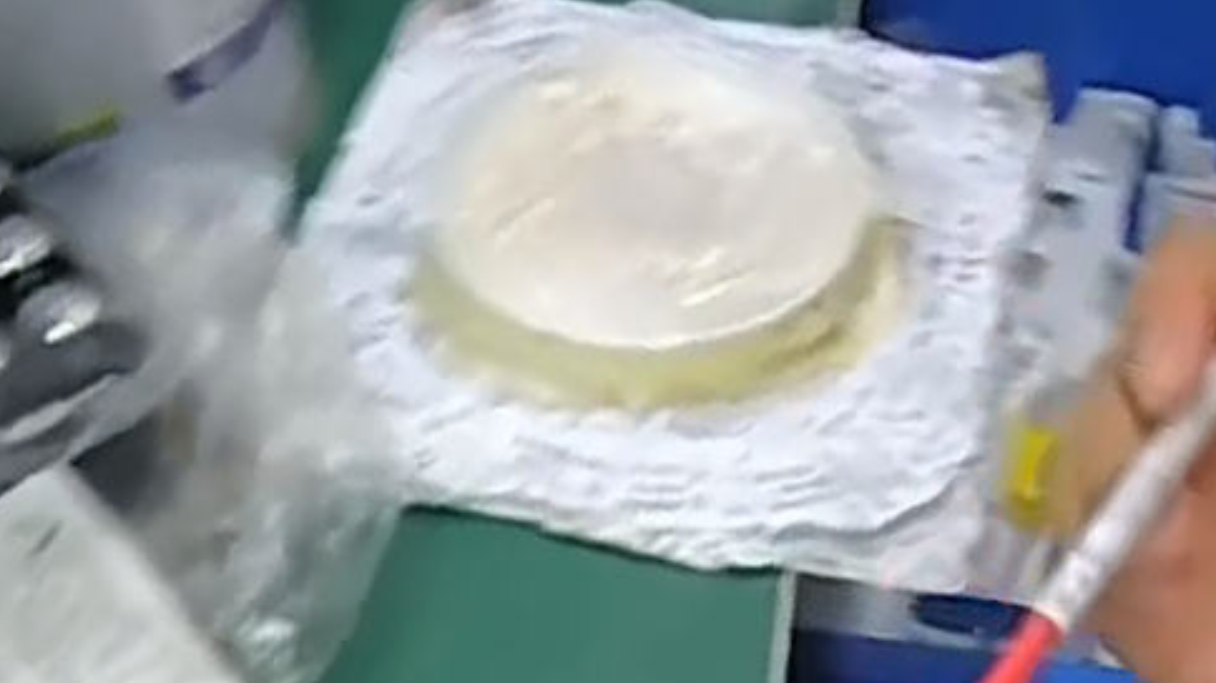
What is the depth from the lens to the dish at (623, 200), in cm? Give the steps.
Edge pixels: (417, 222), (893, 222)
Real size across the line of sight ≈ 13.0 cm
Size in pixels = 893 − 417 = 476 px
Focal length ≈ 1820 px
Depth = focal length × real size ÷ size in pixels = 1820 × 13.0 ÷ 476 = 49.7 cm
